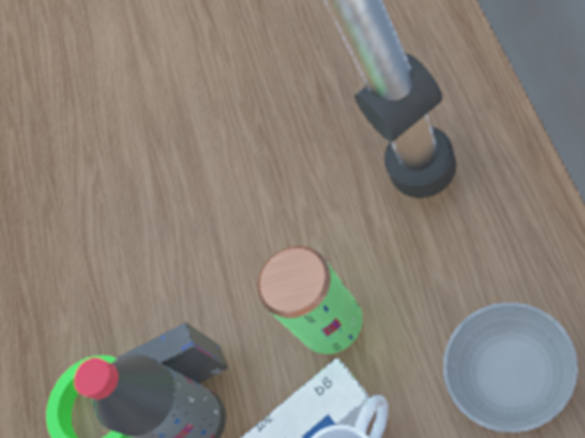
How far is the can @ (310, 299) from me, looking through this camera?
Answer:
636 mm
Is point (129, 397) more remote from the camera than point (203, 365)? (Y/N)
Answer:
N
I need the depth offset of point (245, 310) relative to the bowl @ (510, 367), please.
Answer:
118 mm
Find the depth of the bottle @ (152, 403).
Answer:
629 mm
